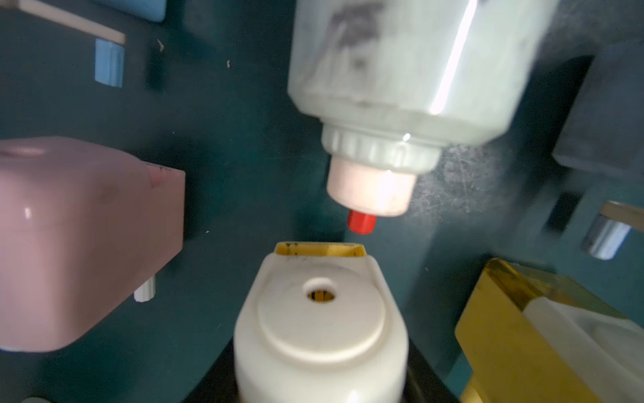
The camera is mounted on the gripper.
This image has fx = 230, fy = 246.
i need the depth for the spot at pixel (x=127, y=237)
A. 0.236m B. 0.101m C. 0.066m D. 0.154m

B

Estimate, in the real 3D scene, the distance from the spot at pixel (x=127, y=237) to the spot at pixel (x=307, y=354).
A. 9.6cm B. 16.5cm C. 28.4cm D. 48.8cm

A

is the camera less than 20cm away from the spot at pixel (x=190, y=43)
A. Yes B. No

A

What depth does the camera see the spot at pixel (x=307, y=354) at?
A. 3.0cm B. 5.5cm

B

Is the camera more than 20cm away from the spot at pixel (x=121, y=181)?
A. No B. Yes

A

